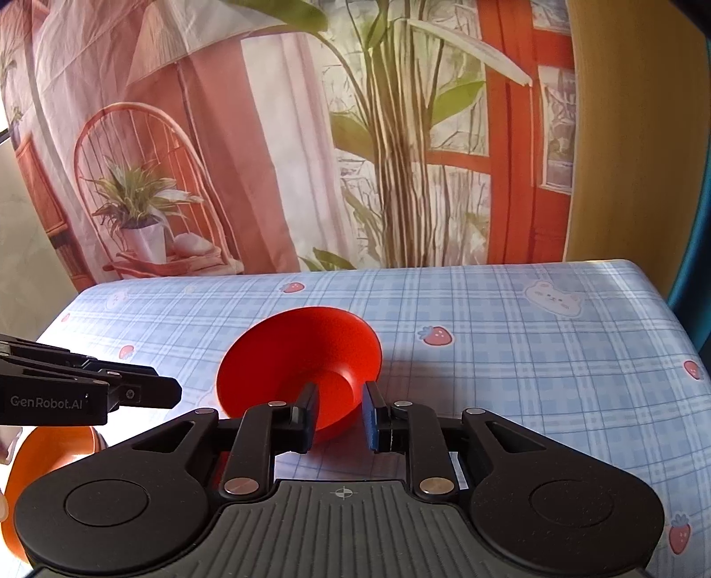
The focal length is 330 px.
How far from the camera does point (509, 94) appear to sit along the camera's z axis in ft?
0.90

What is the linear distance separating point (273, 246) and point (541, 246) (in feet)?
1.32

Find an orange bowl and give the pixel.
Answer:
(49, 463)

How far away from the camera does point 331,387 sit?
0.26 m

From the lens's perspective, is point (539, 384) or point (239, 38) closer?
point (539, 384)

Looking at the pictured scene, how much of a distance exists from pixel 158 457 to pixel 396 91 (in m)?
0.39

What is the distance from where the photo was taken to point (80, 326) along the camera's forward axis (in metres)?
0.43

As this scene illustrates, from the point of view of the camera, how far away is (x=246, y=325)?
13.87 inches

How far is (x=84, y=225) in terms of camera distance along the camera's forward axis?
0.63 m

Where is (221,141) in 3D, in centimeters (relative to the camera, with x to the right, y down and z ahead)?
(-17.5, -24.5, 41.5)

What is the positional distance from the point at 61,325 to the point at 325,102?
1.880ft

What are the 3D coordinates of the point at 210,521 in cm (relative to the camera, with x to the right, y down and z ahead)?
(-2.3, 3.7, 4.7)

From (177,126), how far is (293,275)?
0.30 m

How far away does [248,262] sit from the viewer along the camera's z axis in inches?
22.31

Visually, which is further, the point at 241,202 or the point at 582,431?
the point at 241,202

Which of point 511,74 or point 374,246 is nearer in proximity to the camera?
point 511,74

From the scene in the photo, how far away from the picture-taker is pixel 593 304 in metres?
0.27

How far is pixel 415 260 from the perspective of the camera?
1.522ft
